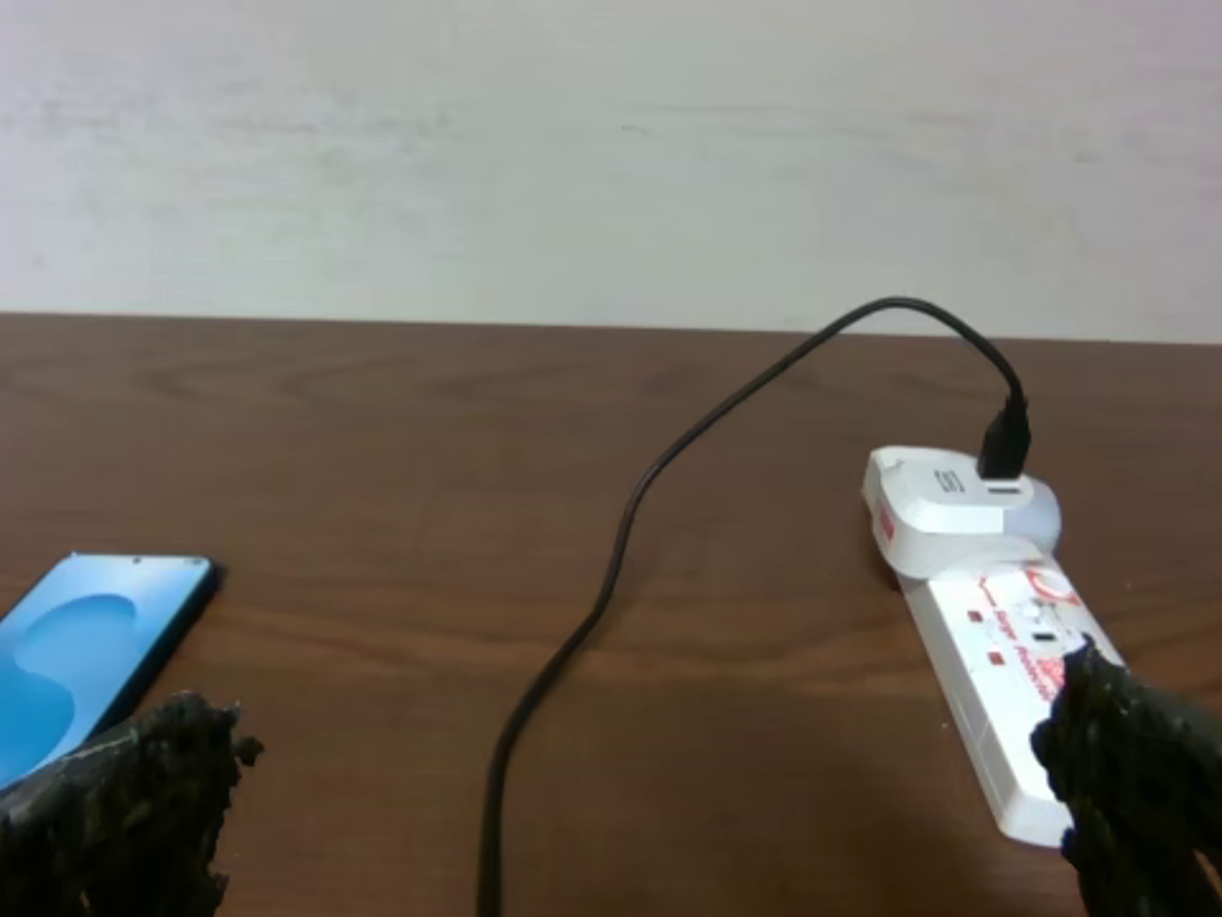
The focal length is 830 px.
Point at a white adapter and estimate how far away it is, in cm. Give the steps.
Location: (968, 531)
Edges: (931, 662), (1079, 599)
Size in pixels = √((1079 - 931)² + (662 - 599)²) = 161 px
Actual size ≈ 6.6 cm
Depth = focal length × actual size / size in pixels = 830 × 6.6 / 161 = 34.0 cm
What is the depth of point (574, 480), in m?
0.45
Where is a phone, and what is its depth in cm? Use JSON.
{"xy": [52, 676], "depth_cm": 31.1}
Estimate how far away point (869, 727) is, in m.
0.30
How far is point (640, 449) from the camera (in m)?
0.47
